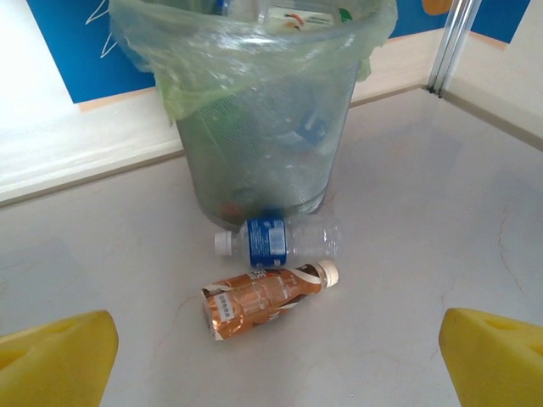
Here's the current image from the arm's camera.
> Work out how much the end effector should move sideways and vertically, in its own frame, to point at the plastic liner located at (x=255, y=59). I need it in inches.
Left 0.7 in, up 2.3 in.
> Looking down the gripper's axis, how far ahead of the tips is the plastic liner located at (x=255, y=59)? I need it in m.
0.254 m.
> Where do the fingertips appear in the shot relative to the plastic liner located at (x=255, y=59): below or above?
Below.
